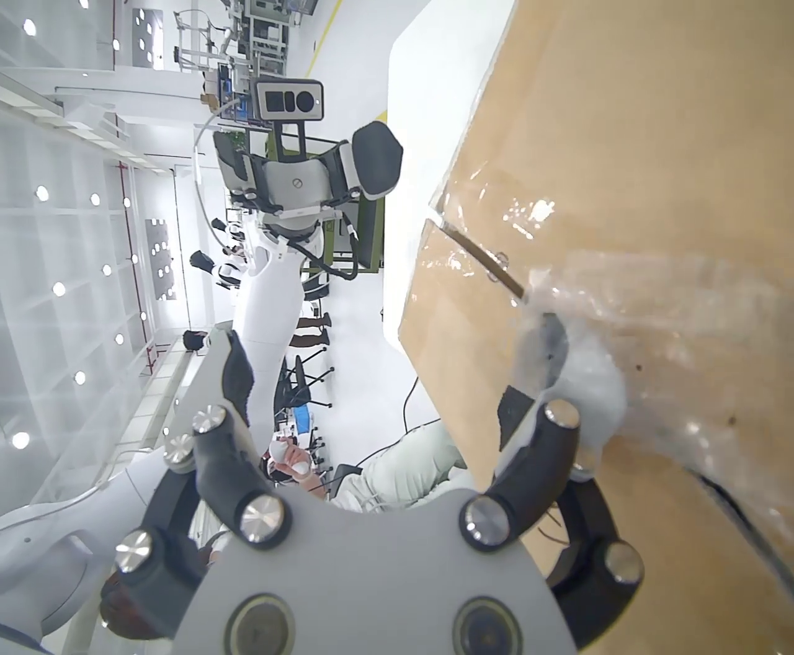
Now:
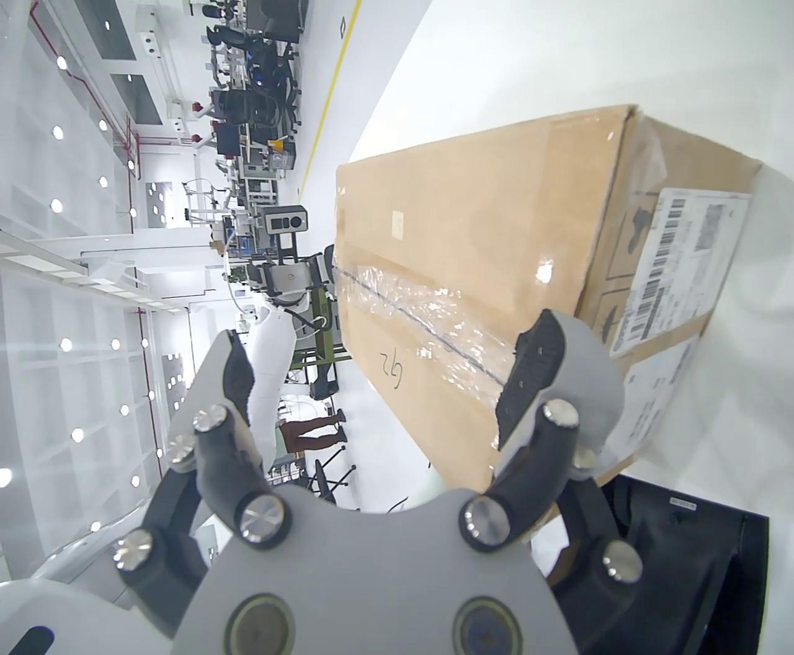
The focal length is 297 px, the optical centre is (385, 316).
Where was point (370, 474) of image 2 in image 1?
[348, 378]
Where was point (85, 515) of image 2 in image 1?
[69, 365]
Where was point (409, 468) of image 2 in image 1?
[389, 387]
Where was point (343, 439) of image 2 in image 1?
[326, 342]
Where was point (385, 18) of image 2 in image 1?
out of view
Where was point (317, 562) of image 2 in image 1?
on the gripper
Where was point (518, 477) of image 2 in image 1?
on the gripper
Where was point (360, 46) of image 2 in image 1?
out of view
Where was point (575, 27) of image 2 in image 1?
out of view
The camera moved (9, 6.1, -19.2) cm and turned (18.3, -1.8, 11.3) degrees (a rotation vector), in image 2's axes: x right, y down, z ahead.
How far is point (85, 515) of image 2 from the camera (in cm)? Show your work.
In image 1: (69, 365)
Lens distortion: too large to triangulate
Depth ~ 411.7 cm
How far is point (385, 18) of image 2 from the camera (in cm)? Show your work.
In image 1: out of view, so can't triangulate
Depth ~ 175.0 cm
